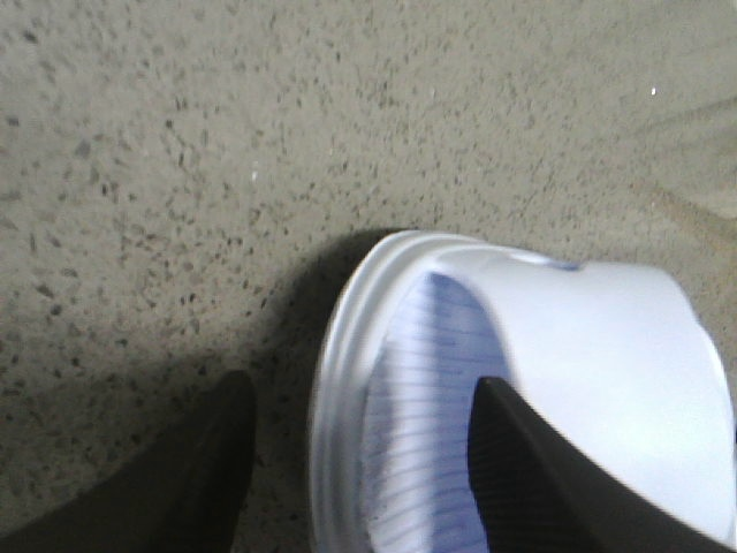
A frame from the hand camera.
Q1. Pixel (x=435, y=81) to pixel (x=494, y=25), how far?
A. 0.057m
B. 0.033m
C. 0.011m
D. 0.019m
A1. A

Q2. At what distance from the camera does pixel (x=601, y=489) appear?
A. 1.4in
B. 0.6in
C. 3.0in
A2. C

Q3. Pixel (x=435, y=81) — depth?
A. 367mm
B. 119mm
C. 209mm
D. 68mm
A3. C

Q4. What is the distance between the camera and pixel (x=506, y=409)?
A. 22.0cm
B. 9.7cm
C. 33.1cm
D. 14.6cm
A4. B

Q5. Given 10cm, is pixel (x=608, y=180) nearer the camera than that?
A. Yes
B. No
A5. B

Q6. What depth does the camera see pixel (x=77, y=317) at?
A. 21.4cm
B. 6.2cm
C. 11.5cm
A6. C

